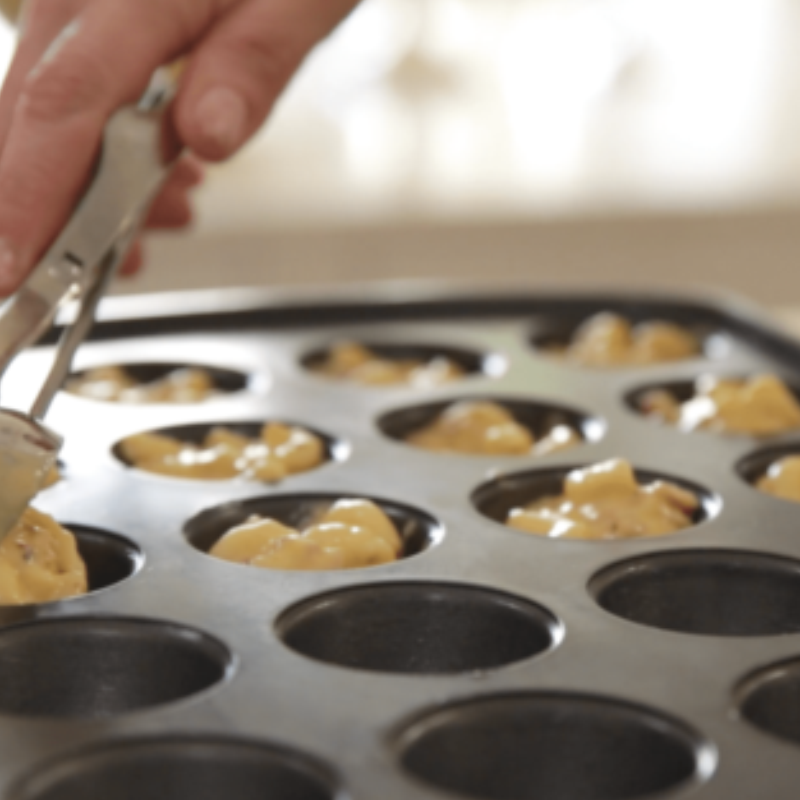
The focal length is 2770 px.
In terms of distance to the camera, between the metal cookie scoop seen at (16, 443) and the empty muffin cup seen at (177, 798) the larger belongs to the metal cookie scoop.
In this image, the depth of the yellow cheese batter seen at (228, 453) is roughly 56.9 cm.
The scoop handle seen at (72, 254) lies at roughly 53.3 cm from the camera.
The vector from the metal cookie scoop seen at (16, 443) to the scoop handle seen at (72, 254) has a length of 5.4 cm.
